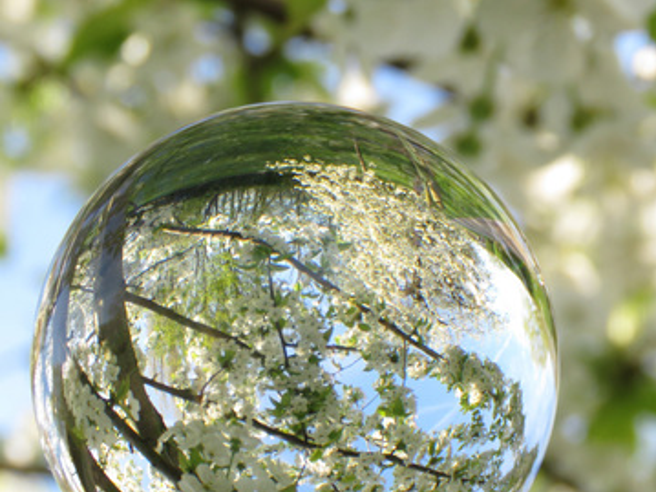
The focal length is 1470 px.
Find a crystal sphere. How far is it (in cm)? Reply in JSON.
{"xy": [293, 326], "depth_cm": 22.4}
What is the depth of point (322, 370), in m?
0.223
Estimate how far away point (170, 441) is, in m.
0.226
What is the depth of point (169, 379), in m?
0.225
